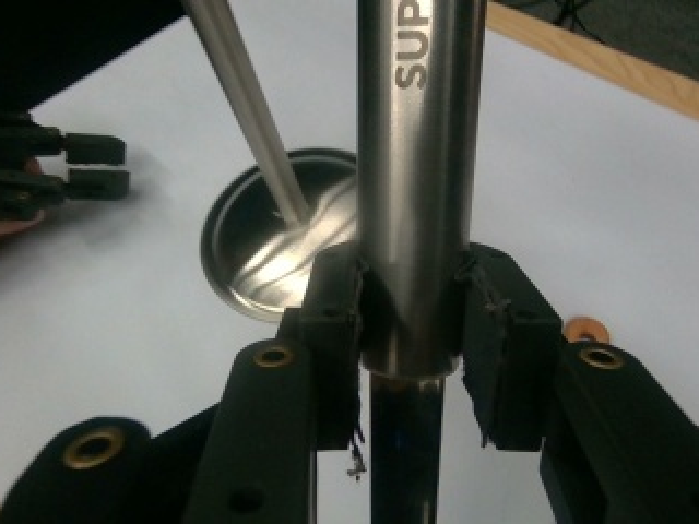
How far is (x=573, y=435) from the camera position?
0.223 feet

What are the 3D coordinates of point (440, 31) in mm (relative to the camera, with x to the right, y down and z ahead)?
(16, -40, 83)

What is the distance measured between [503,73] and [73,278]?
0.373 metres

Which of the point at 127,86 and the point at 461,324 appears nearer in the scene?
the point at 461,324

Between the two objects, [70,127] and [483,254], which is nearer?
[483,254]

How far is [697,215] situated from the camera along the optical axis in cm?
29.8

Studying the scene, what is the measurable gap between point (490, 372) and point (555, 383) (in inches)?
0.42

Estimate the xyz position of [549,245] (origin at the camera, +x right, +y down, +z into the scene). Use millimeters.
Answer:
(129, -11, 302)

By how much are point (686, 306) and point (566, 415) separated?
0.845ft

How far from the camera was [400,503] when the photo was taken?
0.104m

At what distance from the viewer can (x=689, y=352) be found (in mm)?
255

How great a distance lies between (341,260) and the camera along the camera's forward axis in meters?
0.097

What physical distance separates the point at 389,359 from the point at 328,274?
0.022 metres

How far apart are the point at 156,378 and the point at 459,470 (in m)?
0.190

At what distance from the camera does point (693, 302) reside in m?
0.269

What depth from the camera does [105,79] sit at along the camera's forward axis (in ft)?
1.521

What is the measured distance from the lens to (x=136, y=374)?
302 mm

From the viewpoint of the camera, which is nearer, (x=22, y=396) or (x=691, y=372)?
(x=691, y=372)

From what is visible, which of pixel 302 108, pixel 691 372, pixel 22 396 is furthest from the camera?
pixel 302 108

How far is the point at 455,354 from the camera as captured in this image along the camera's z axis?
9.7 cm

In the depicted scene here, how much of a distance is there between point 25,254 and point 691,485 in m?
0.427

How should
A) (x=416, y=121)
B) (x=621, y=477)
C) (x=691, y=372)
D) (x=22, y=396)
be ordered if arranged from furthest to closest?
(x=22, y=396) > (x=691, y=372) > (x=416, y=121) > (x=621, y=477)

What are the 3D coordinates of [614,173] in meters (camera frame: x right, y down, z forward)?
(0.185, -0.062, 0.324)
